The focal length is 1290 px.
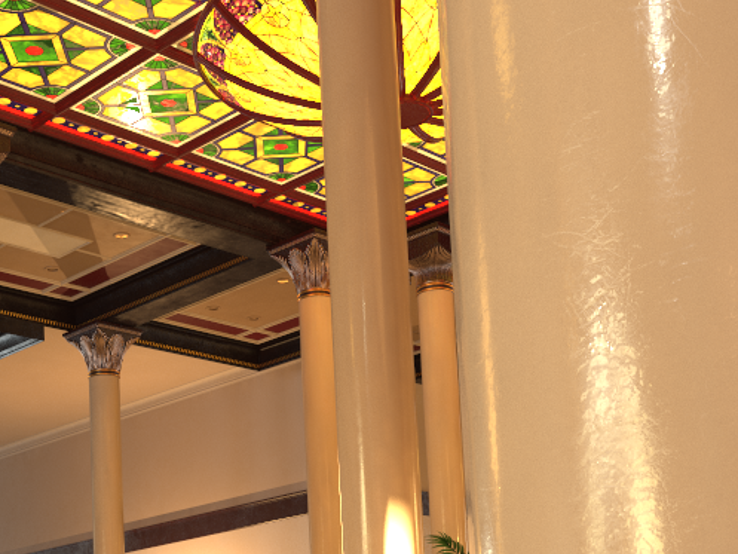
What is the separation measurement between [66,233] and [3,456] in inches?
407

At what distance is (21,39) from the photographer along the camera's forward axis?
9705mm

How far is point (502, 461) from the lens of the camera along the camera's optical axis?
2.51 feet

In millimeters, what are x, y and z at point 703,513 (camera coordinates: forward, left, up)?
(664, -174, -121)

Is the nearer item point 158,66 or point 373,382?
point 373,382

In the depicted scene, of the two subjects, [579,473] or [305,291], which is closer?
[579,473]

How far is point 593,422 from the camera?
710 mm

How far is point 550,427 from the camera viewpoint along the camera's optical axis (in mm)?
734

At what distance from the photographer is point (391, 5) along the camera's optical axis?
619 cm

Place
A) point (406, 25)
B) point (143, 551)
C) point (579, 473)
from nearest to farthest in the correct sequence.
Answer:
point (579, 473)
point (406, 25)
point (143, 551)

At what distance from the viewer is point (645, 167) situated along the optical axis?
2.41 feet

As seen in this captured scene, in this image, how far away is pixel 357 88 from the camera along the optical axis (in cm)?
595

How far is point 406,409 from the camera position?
554cm

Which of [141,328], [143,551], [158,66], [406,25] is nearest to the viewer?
[406,25]

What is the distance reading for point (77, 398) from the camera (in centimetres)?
1965

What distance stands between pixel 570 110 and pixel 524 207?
0.19ft

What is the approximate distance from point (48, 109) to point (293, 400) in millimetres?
7906

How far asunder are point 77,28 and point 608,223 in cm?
933

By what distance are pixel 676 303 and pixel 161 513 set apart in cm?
1909

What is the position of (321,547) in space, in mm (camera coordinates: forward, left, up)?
(11967, 414, -2509)

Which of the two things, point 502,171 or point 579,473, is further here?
point 502,171

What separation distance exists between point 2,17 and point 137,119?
1766 mm

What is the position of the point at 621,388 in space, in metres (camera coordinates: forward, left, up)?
(0.71, -0.14, -0.06)
